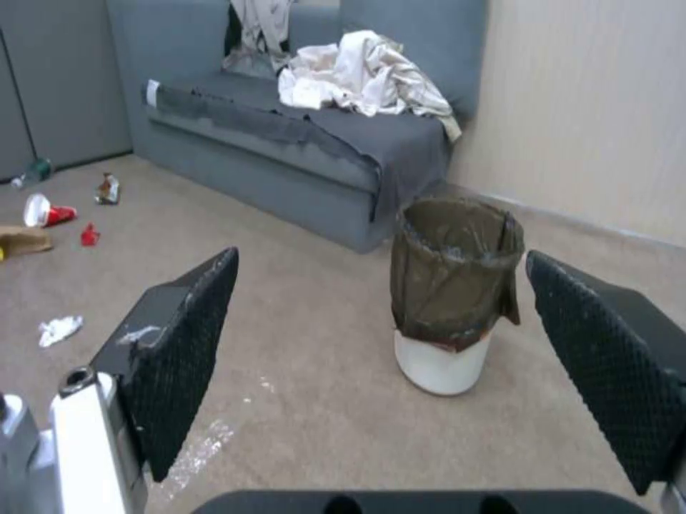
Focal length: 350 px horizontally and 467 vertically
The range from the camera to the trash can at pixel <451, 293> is 24.4 in.
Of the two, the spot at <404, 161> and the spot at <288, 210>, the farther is the spot at <288, 210>.
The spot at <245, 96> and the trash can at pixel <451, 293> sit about 41.3 in from each other.
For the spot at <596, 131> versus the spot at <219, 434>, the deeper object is the spot at <596, 131>.
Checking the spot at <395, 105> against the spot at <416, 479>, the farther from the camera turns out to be the spot at <395, 105>.
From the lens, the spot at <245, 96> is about 52.7 in away.
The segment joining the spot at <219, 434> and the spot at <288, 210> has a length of 29.4 in.
